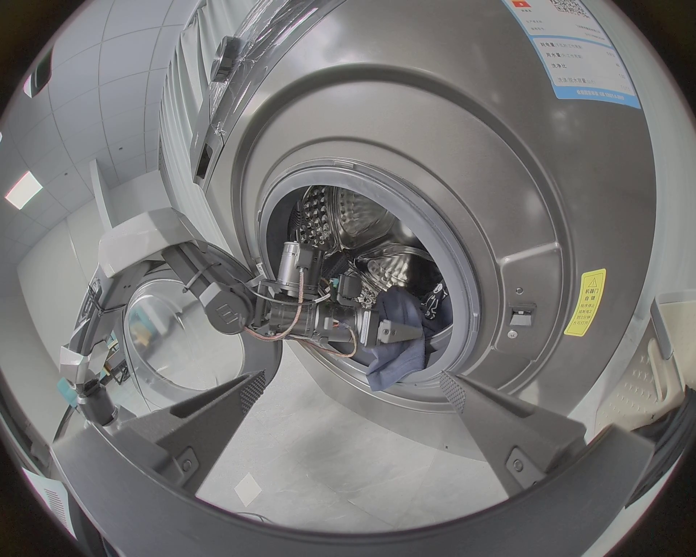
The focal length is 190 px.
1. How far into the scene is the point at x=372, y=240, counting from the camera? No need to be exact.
The depth of the point at x=372, y=240 is 53 cm.
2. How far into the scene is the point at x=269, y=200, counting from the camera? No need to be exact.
The depth of the point at x=269, y=200 is 21 cm.
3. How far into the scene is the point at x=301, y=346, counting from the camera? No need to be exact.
The depth of the point at x=301, y=346 is 43 cm.
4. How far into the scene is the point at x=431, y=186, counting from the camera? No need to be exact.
The depth of the point at x=431, y=186 is 11 cm.
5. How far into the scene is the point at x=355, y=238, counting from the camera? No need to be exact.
The depth of the point at x=355, y=238 is 57 cm.
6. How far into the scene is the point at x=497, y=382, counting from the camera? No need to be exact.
The depth of the point at x=497, y=382 is 16 cm.
